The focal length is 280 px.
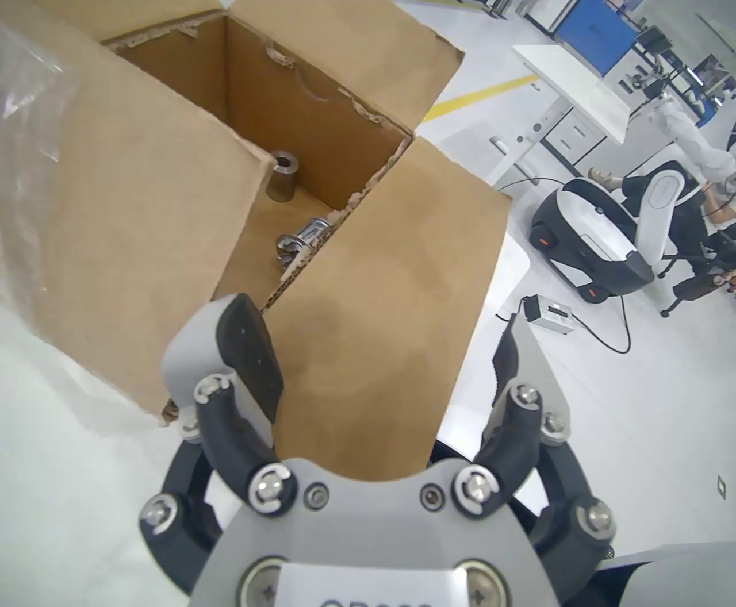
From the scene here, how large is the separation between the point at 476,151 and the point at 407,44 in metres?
1.872

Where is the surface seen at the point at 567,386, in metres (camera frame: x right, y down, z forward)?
(0.948, 0.407, 1.316)

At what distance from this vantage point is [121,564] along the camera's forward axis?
0.629ft

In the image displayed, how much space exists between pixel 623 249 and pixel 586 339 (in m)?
0.516

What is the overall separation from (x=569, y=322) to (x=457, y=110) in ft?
5.581

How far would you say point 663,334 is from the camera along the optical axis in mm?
1862

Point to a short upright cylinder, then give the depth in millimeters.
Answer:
[284,174], 331 millimeters

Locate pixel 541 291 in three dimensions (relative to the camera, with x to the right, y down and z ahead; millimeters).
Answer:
(925, -68, 1508)

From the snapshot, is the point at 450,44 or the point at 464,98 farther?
the point at 464,98

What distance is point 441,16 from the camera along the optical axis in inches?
109.91

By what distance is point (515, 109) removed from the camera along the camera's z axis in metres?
2.426

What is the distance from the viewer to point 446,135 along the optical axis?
1.782 meters

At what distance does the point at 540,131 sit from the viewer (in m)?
1.178

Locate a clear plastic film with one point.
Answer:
(25, 86)

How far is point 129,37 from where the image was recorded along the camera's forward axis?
0.662 ft

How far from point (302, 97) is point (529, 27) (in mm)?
6745

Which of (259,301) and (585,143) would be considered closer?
(259,301)

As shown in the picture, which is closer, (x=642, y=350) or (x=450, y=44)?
(x=450, y=44)

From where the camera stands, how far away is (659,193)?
1.223 meters
